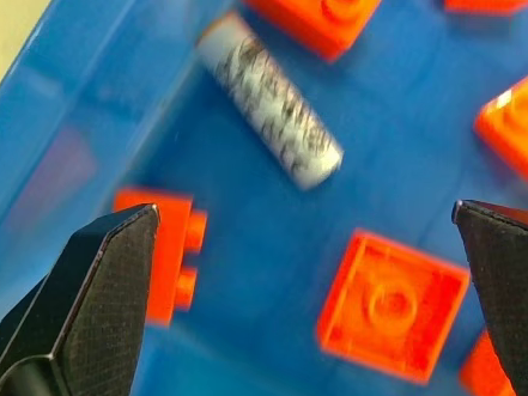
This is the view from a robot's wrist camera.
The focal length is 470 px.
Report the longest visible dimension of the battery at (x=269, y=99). 5.0 centimetres
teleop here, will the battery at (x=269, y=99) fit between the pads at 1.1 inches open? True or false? true
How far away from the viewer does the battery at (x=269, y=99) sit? 12.2 centimetres
